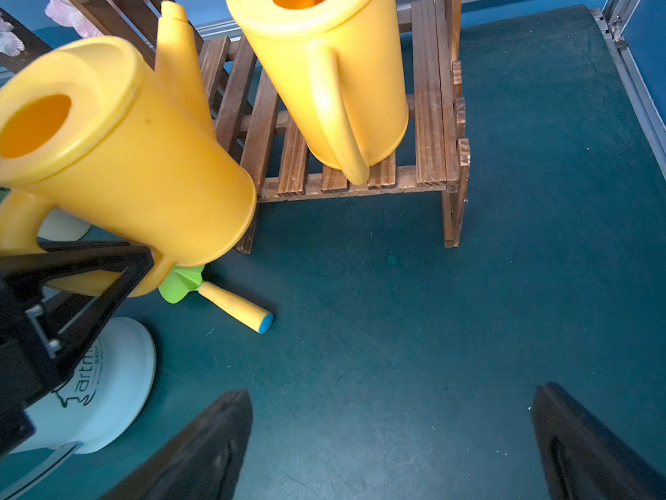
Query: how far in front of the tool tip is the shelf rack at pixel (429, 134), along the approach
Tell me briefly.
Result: That'd be 19 centimetres.
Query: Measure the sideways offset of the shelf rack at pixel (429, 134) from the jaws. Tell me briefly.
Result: About 4 centimetres right.
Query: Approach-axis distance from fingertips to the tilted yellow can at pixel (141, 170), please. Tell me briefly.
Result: The tilted yellow can at pixel (141, 170): 10 centimetres.
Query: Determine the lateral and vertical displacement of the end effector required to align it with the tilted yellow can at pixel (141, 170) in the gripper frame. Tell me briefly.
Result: Move 13 centimetres left and 5 centimetres up.
